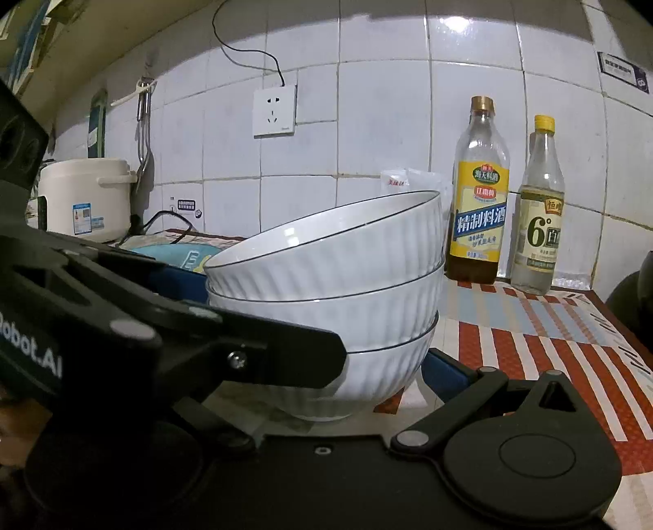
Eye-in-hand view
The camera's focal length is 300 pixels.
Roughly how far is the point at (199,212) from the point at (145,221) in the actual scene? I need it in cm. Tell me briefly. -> About 22.4 cm, straight-line.
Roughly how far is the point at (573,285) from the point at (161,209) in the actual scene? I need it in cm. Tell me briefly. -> About 88.1 cm, straight-line.
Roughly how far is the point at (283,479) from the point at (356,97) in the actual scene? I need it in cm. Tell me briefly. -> About 51.1 cm, straight-line.
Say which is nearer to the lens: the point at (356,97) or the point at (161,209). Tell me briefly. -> The point at (356,97), it seems.
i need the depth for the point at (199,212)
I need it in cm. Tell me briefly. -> The camera is 62.2 cm from the point at (199,212).
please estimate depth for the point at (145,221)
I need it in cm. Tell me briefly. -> Its depth is about 71.1 cm.
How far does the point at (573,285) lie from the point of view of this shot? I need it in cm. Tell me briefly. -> 36.1 cm.
